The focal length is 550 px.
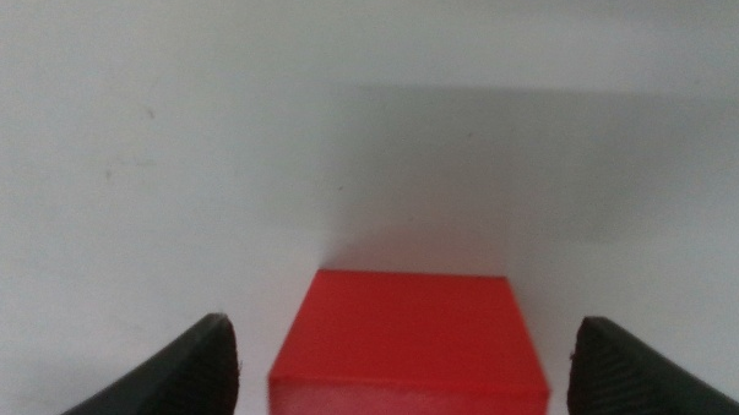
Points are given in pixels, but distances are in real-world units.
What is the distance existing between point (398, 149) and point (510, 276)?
47 millimetres

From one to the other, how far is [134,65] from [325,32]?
49mm

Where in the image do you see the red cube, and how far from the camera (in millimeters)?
[408, 349], 119 millimeters

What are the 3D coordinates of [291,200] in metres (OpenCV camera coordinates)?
(-0.021, -0.002, 0.148)

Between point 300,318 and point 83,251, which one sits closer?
point 300,318

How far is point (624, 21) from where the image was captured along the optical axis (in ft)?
0.436

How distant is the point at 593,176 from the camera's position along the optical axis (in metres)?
0.143

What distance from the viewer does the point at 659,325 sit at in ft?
0.504

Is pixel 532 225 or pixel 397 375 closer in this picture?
pixel 397 375

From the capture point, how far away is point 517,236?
14.9cm

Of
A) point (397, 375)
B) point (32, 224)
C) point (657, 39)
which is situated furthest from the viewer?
point (32, 224)

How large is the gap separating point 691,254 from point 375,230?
0.276 ft

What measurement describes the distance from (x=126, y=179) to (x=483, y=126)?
0.095 metres

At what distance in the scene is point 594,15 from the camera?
133 mm

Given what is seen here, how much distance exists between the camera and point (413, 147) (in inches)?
5.65

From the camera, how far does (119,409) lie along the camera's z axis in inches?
3.09

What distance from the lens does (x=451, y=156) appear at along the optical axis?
144 mm

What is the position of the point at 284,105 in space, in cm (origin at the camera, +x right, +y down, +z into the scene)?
(-2.1, -2.6, 14.1)
